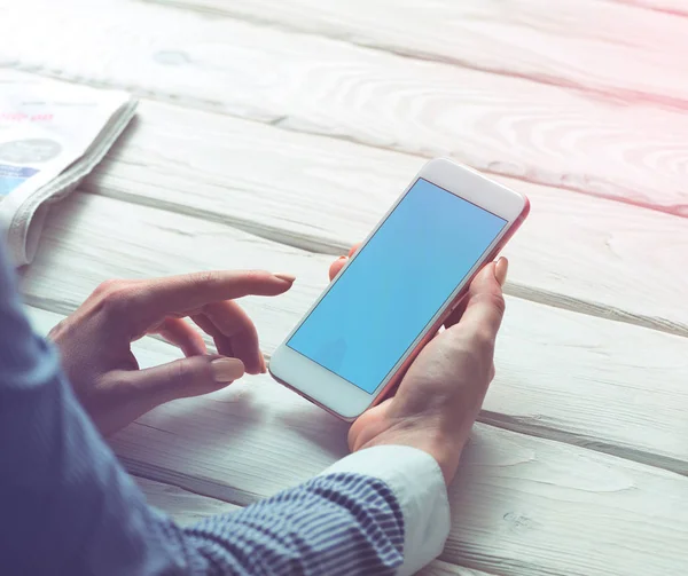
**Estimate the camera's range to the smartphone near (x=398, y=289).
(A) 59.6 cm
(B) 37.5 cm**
A

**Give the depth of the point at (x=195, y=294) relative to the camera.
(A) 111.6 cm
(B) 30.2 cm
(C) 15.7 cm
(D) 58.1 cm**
D

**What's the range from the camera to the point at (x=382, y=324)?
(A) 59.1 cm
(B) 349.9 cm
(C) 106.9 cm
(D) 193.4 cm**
A

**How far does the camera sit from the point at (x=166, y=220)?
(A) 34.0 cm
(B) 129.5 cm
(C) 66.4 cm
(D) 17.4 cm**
C

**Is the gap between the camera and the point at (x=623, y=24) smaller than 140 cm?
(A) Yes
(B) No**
A

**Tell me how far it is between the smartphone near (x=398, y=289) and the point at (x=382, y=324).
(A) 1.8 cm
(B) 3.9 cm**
A

